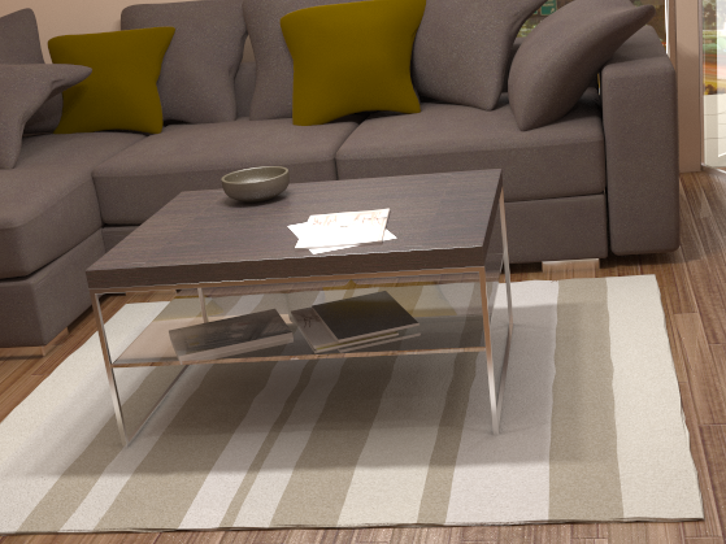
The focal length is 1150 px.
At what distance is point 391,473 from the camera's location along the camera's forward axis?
3.04 metres

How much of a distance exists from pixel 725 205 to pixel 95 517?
10.6 ft

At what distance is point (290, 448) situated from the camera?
3256 millimetres

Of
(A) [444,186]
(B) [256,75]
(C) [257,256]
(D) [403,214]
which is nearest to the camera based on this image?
(C) [257,256]

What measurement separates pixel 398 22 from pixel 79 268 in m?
1.68

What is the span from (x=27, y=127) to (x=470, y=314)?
9.11 ft

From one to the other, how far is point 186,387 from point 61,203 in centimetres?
104

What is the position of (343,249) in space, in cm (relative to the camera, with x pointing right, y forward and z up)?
(-5, 313, 6)

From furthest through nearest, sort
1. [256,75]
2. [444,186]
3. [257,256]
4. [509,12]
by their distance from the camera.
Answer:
[256,75]
[509,12]
[444,186]
[257,256]

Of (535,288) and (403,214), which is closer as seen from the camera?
(403,214)

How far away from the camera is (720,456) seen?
293 centimetres

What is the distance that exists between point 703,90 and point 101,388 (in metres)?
3.28

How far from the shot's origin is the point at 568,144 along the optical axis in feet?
14.0

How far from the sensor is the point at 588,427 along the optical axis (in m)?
3.16

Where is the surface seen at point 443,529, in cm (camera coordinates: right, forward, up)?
(19, 276, -62)

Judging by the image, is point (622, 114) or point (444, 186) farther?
point (622, 114)

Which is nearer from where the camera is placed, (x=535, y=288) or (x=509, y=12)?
(x=535, y=288)

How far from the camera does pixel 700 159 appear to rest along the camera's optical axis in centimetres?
566

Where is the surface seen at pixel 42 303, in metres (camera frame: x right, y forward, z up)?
(-1.15, 4.19, -0.11)

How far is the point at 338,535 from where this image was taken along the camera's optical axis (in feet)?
9.14

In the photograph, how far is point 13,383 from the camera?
4.03 m

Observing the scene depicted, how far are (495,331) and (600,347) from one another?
40 cm

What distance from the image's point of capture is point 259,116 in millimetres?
5206
